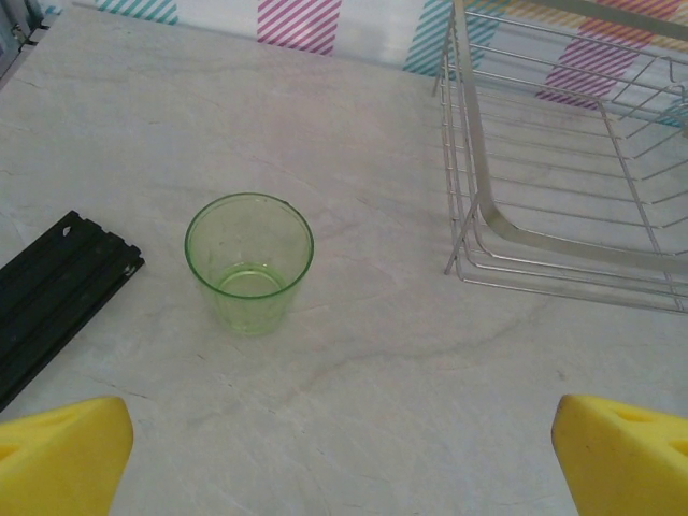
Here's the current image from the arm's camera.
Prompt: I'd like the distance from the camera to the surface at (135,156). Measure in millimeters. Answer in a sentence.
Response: Measured from the camera, the surface at (135,156) is 359 millimeters away.

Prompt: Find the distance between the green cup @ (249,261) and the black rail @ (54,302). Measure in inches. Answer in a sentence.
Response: The distance of the green cup @ (249,261) from the black rail @ (54,302) is about 5.0 inches.

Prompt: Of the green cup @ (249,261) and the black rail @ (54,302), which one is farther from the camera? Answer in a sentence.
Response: Checking the black rail @ (54,302) against the green cup @ (249,261), the farther from the camera turns out to be the green cup.

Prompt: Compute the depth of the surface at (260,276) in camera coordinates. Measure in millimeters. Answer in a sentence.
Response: Along the camera's viewing axis, the surface at (260,276) is 319 millimeters out.

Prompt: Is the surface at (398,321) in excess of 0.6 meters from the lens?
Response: nope

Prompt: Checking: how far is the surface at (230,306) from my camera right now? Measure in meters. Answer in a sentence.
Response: The depth of the surface at (230,306) is 0.234 meters.

